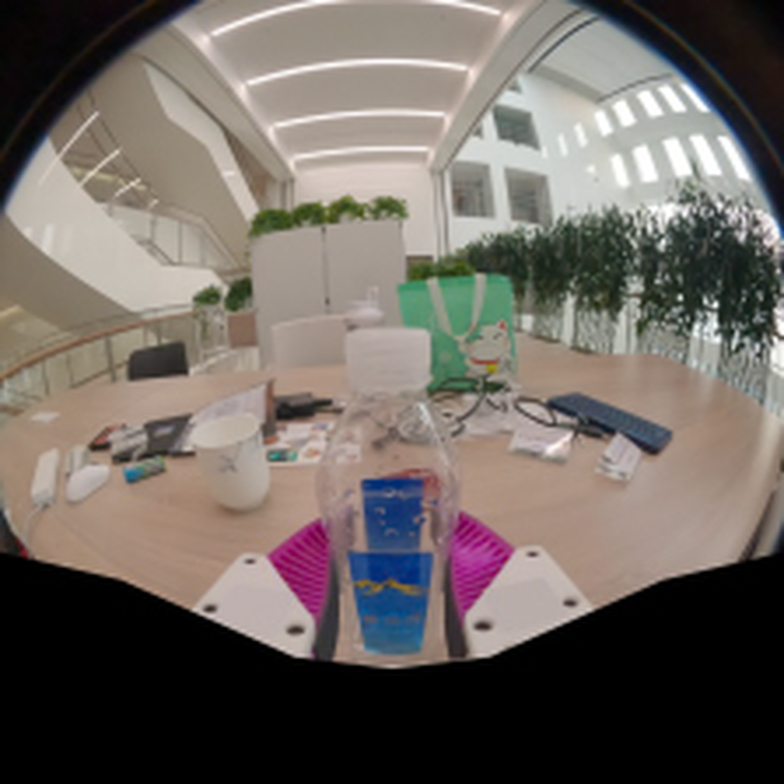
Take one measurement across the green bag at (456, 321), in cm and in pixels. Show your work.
Actual span ≈ 21.7 cm
Opposite edges: (453, 279), (462, 377)
Span in the image = √((462 - 453)² + (377 - 279)²) = 98 px
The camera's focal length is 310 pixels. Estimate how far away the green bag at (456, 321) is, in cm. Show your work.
Distance = focal length × actual span / span in the image = 310 × 21.7 / 98 = 68.6 cm
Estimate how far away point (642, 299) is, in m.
1.895
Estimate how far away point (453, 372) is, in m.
0.682
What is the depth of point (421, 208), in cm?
697.6
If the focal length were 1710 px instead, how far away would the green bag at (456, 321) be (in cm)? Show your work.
Distance = focal length × actual span / span in the image = 1710 × 21.7 / 98 = 378.6 cm
